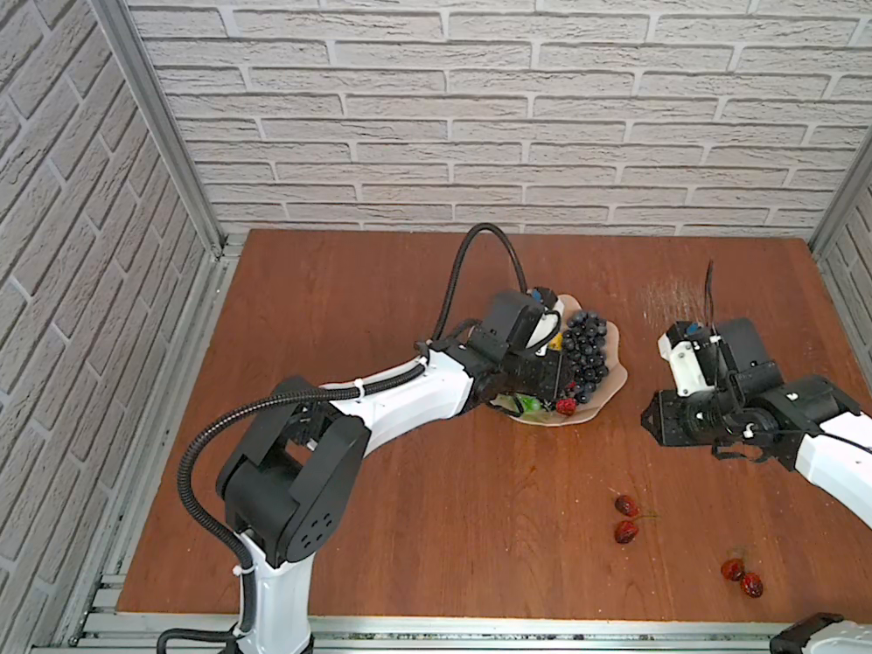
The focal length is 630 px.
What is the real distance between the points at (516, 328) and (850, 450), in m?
0.363
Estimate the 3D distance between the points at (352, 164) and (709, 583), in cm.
88.4
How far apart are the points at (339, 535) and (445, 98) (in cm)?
70.1
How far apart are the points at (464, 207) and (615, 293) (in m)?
0.331
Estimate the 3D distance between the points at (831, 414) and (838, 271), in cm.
80.7
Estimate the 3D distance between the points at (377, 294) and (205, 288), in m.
0.344
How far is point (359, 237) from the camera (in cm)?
125.6
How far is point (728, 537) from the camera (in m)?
0.889
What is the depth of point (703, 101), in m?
1.061
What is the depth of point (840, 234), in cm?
123.5
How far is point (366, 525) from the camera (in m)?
0.892
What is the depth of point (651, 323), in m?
1.130
